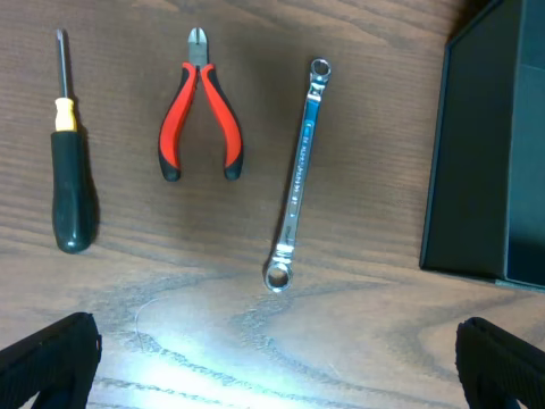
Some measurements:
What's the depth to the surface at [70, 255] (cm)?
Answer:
23.9 cm.
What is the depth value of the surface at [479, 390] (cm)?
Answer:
8.4 cm.
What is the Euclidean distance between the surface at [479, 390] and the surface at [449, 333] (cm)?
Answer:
20.1 cm.
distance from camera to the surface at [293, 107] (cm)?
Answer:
26.8 cm.
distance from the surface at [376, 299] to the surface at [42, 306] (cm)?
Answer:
22.0 cm.
